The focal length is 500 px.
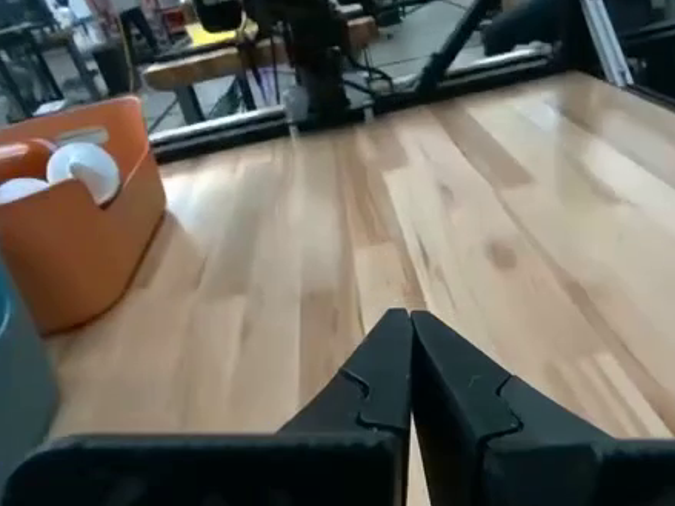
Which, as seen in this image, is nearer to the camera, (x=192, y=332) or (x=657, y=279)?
(x=657, y=279)

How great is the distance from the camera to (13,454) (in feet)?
0.954

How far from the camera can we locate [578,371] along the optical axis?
26.4 centimetres

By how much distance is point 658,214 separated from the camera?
364mm

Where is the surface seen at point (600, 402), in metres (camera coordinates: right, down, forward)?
(0.135, 0.077, 0.245)

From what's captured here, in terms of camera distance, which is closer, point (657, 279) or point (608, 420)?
point (608, 420)

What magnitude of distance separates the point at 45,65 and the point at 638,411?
416.5cm

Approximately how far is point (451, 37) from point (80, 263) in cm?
55.9

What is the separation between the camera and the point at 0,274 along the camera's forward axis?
30.1 centimetres

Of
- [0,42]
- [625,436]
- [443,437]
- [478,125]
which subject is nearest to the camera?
[443,437]

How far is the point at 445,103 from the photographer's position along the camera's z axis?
0.707 metres

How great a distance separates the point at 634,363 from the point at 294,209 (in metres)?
0.351

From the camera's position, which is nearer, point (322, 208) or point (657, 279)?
point (657, 279)

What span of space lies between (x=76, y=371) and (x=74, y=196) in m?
0.131

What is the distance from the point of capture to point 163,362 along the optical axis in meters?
0.362

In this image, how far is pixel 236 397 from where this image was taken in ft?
1.030

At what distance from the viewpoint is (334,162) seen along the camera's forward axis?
613 mm

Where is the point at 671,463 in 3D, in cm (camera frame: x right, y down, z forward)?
(2.4, 1.5, 3.3)

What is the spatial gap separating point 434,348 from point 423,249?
0.323 meters

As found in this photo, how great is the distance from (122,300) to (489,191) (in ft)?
1.138

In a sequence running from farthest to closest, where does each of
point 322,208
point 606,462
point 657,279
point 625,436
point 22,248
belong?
1. point 322,208
2. point 22,248
3. point 657,279
4. point 625,436
5. point 606,462

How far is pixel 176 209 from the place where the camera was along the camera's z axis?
0.602 meters

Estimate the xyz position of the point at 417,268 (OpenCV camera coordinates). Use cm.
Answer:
(6.2, 1.2, 38.2)
